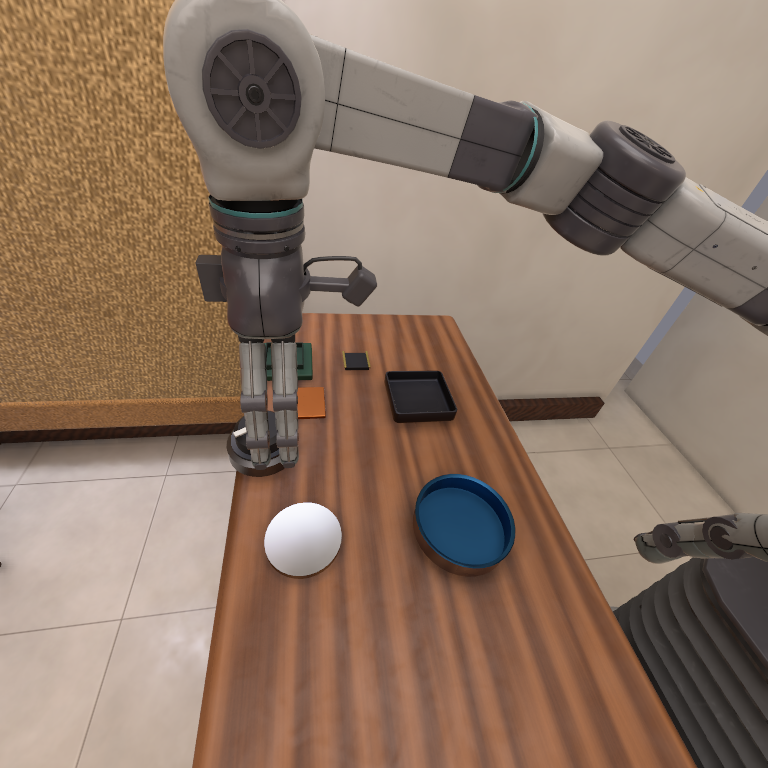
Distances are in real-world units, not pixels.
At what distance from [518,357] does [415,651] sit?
142.3cm

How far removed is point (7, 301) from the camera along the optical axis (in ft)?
3.245

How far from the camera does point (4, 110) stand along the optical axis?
0.743 metres

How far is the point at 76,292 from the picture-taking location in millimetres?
1002

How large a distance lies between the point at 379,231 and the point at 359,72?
0.994m

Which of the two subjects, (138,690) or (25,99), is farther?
(138,690)

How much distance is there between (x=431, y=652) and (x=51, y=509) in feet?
4.892

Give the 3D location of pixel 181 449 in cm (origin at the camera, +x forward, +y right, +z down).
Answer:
(156.2, -84.1, 27.2)

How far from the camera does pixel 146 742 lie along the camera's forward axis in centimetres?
92.4

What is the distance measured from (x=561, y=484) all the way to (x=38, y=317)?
1.943 metres

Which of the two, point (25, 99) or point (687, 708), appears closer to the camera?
point (687, 708)

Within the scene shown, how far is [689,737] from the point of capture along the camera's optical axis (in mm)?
521

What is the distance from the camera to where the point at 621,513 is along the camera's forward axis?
1.583 metres

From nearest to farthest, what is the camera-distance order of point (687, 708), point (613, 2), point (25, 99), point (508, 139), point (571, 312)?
point (508, 139), point (687, 708), point (25, 99), point (613, 2), point (571, 312)

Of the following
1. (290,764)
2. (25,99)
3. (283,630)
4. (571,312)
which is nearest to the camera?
(290,764)

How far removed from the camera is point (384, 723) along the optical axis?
415 mm

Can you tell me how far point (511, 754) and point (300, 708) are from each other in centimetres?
23.5

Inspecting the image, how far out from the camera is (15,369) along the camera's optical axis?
1125mm

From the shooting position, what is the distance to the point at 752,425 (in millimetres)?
1584

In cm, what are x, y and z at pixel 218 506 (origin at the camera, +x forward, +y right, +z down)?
(139.7, -61.4, 45.5)

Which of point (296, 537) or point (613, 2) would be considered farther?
point (613, 2)

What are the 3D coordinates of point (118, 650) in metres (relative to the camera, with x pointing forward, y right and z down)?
(1.049, -0.740, 0.743)

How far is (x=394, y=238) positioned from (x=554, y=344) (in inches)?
35.39
